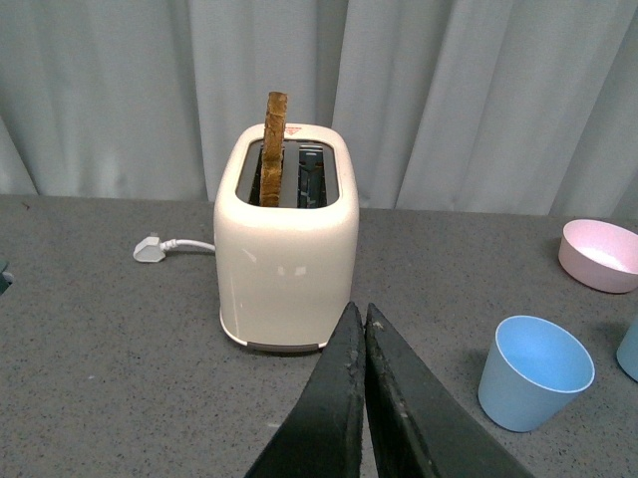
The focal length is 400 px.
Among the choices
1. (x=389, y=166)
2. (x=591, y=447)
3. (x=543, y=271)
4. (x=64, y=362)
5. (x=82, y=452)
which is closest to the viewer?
(x=82, y=452)

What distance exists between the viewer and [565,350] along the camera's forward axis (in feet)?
1.114

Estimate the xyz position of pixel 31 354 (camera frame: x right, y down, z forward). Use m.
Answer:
(-0.283, 0.108, 0.389)

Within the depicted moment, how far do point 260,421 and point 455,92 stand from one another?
46.6 centimetres

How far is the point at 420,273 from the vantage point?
1.734 ft

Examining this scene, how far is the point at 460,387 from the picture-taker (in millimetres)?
388

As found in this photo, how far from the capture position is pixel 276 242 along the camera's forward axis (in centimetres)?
32.1

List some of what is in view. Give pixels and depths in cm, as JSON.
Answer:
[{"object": "toaster", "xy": [288, 259], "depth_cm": 32.9}]

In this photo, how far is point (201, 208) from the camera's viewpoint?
2.040 ft

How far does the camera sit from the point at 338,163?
401mm

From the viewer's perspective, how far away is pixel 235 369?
15.28 inches

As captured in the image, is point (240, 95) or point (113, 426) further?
point (240, 95)

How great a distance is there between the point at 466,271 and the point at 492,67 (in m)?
0.269

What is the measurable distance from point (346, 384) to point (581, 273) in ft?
1.866

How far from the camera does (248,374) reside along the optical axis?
0.385 m

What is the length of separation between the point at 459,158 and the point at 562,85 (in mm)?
161

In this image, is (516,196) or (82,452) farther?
(516,196)

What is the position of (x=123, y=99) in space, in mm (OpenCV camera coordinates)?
(-268, -200, 542)
